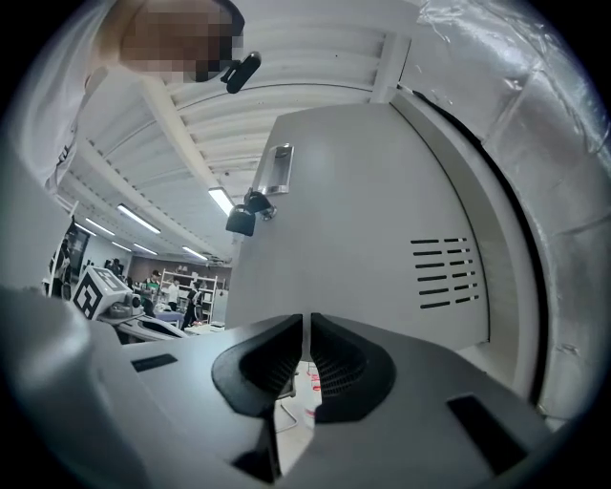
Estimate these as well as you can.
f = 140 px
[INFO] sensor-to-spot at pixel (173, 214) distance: 2.56 meters
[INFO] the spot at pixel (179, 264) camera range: 4.28 meters
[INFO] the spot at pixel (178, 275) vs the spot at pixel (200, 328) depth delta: 2.04 meters
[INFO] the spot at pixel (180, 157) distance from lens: 1.14 meters
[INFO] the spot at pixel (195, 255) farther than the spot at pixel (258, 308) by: 4.09 meters
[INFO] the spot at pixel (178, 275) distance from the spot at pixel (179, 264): 0.57 meters
